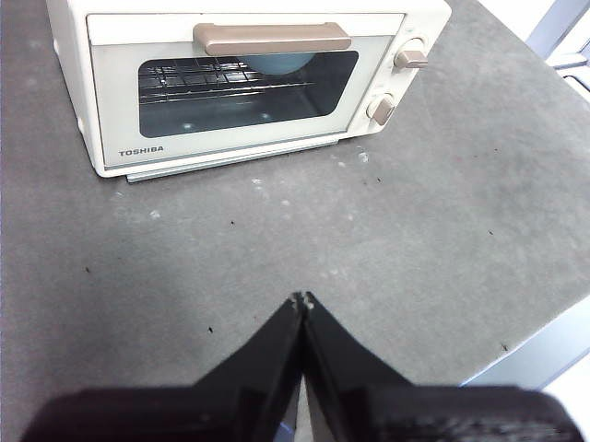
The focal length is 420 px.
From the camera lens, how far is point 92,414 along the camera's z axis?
0.053 m

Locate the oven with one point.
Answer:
[244,77]

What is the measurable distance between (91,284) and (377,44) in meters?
0.364

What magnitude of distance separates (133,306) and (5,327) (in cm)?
9.7

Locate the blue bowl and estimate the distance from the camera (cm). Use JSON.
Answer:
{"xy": [277, 63], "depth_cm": 40.4}

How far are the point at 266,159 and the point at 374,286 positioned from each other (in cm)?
20.6

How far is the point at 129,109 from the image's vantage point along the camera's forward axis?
36.3 centimetres

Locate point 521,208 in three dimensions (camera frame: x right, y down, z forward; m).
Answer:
(0.321, -0.019, 0.615)

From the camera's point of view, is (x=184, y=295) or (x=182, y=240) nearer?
(x=184, y=295)

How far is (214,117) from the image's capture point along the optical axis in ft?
1.405

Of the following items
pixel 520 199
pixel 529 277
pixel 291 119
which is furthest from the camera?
pixel 520 199

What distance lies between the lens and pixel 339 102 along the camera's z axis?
49.3 centimetres

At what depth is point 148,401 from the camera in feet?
0.181

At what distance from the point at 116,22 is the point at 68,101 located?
9.56 inches

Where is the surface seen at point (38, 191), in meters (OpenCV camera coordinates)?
(-0.260, -0.030, 0.415)

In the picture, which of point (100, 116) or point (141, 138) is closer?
point (100, 116)

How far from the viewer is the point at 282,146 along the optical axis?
0.508m

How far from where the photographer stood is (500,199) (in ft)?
2.014

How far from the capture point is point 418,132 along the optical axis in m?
0.654
